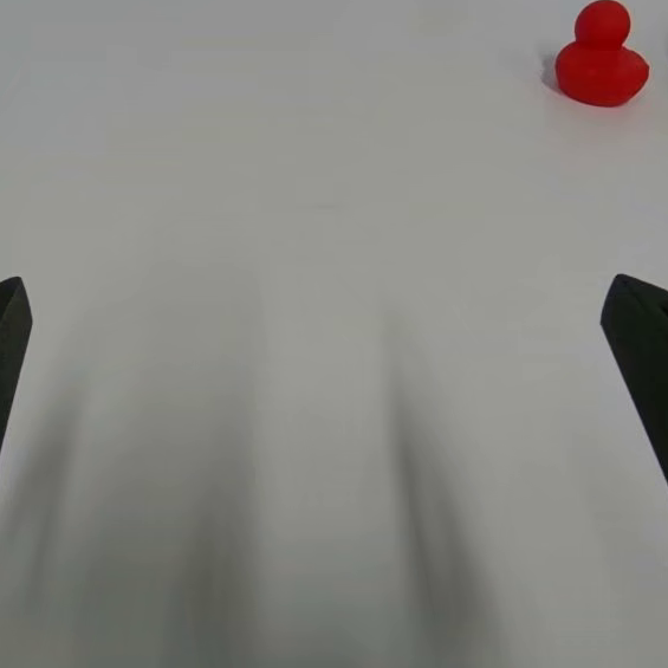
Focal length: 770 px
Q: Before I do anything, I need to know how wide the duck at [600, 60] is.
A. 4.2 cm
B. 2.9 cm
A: A
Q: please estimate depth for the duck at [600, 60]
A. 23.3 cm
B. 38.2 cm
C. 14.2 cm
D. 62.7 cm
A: B
